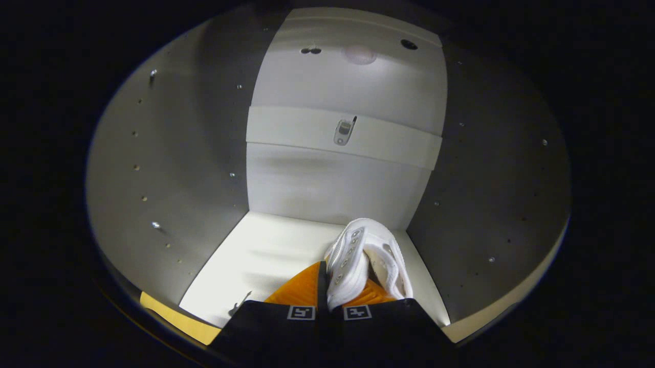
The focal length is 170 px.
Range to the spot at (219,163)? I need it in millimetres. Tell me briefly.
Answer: Depth: 186 mm.
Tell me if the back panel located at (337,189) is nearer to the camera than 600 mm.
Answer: Yes.
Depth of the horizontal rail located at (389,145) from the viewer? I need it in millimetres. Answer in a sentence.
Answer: It's roughly 251 mm from the lens.
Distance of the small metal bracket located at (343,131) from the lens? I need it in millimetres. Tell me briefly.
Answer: 243 mm from the camera.
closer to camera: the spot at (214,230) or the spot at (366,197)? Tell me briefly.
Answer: The spot at (214,230), by the look of it.
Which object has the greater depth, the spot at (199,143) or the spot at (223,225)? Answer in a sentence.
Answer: The spot at (223,225) is deeper.
